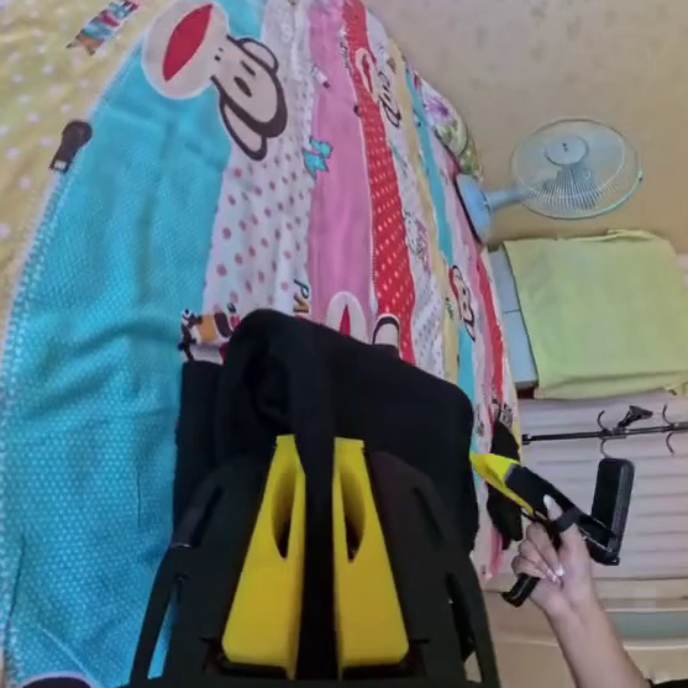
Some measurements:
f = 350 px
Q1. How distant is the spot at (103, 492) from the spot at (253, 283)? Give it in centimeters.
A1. That's roughly 17.7 centimeters.

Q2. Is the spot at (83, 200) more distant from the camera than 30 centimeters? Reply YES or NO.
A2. NO

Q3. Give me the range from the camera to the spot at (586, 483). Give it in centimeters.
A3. Roughly 187.7 centimeters from the viewpoint.

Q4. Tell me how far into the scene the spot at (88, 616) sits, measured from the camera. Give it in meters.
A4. I'd estimate 0.095 meters.

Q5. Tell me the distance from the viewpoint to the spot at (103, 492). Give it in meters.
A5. It's about 0.126 meters away.

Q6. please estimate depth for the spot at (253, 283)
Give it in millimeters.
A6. The depth is 259 millimeters.

